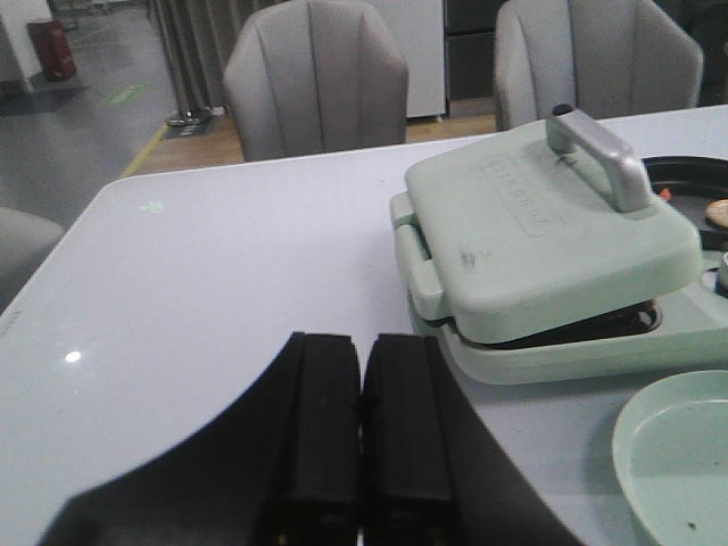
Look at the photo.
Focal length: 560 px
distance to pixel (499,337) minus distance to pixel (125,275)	-27.5 centimetres.
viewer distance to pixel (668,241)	35.7 centimetres.
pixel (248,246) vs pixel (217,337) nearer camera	Pixel (217,337).
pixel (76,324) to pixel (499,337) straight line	42.7 centimetres.
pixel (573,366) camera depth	38.8 centimetres.
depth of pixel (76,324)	56.6 centimetres.
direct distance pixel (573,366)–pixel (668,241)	10.3 centimetres.
